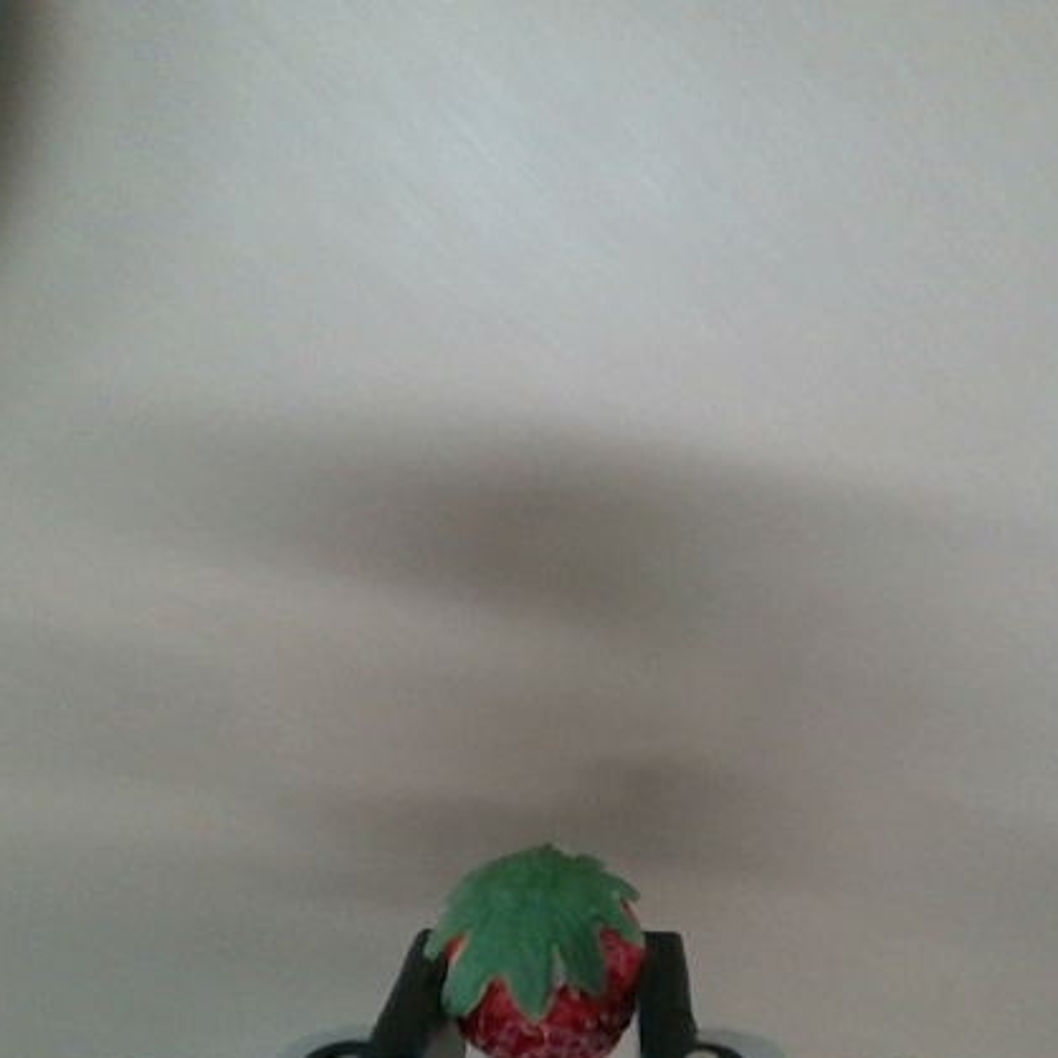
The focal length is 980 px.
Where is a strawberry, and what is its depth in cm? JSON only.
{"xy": [540, 937], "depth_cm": 14.2}
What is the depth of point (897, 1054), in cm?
27.9
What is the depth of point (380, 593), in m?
0.233
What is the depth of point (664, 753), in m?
0.249
